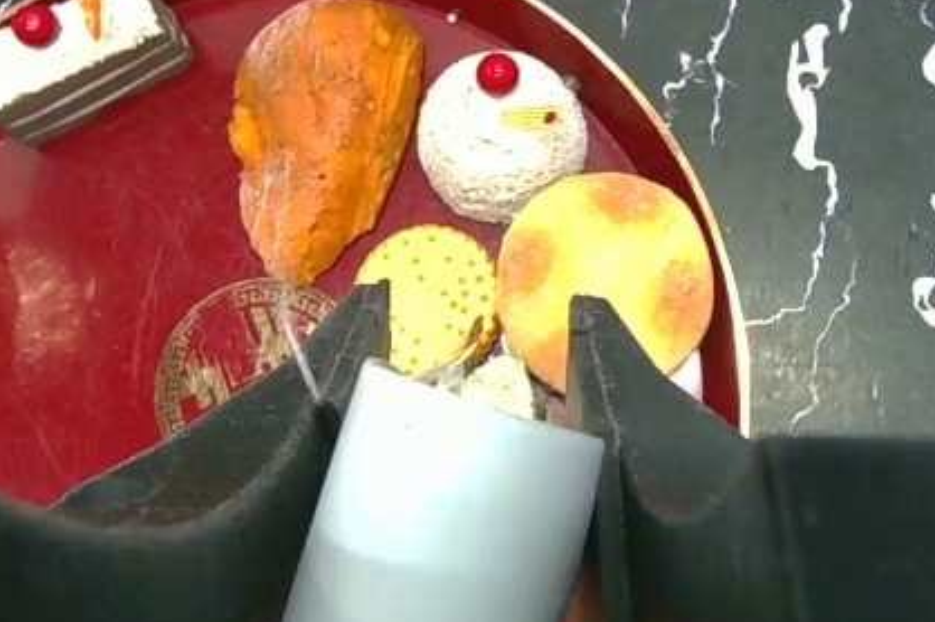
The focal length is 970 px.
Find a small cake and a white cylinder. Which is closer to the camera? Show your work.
Small cake: at (92, 48), depth ~ 30.4 cm
White cylinder: at (428, 602), depth ~ 8.3 cm
Comparison: 8.3 < 30.4
Closer to the camera: white cylinder
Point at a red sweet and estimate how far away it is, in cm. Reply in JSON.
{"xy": [499, 66], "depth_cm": 29.2}
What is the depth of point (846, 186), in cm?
32.3
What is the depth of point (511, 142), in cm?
29.7
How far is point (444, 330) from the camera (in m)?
0.301
